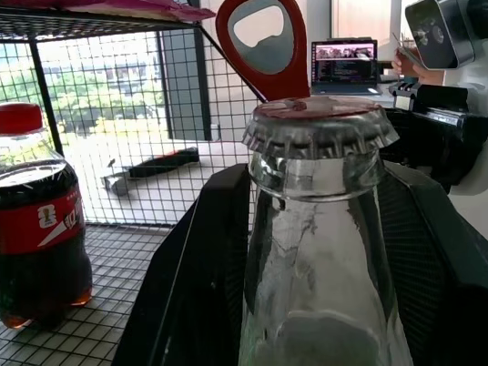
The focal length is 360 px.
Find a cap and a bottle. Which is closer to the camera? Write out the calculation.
Cap: at (320, 127), depth ~ 7.3 cm
Bottle: at (37, 260), depth ~ 23.8 cm
Comparison: 7.3 < 23.8
Answer: cap
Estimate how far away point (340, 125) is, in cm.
7.3
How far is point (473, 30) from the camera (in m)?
0.180
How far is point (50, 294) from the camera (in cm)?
25.1
